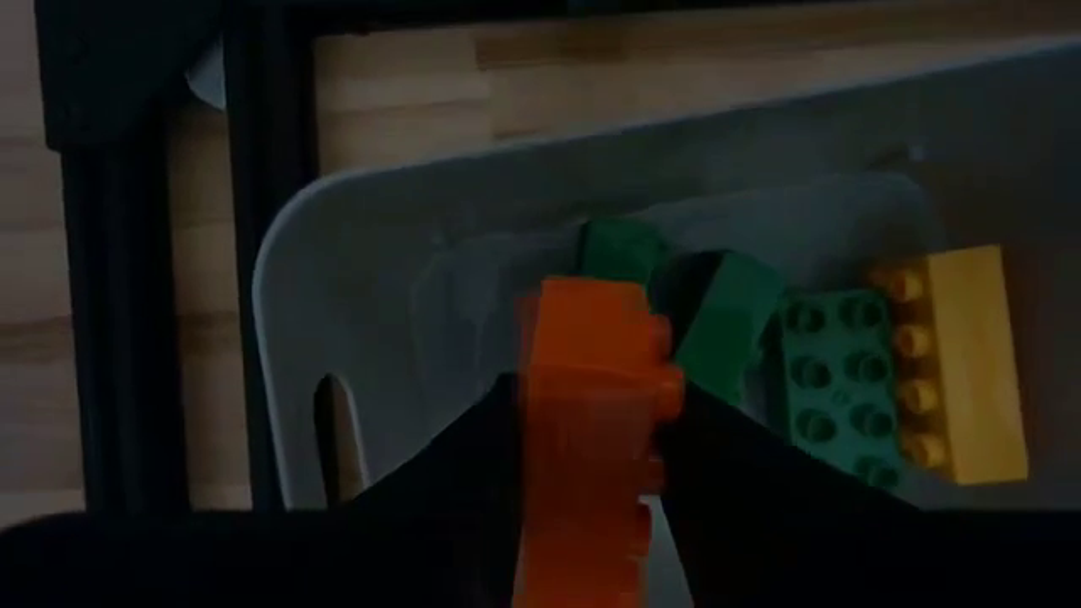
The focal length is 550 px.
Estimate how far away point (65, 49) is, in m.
0.16
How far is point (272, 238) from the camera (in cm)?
10.6
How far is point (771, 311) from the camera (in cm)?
15.0
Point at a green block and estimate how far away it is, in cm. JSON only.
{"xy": [831, 360], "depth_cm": 16.2}
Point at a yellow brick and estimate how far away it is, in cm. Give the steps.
Position in the image: (958, 396)
Opposite edges: (934, 255), (965, 484)
Size in the image = sqrt((965 - 934)^2 + (484 - 255)^2) = 231 px
True size ≈ 6.3 cm
Depth = focal length * true size / size in the image = 550 * 6.3 / 231 = 15.0 cm
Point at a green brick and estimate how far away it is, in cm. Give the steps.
Position in the image: (625, 247)
Opposite edges: (581, 244), (666, 256)
Size in the image = sqrt((666 - 581)^2 + (256 - 244)^2) = 86 px
True size ≈ 2.4 cm
Depth = focal length * true size / size in the image = 550 * 2.4 / 86 = 15.3 cm
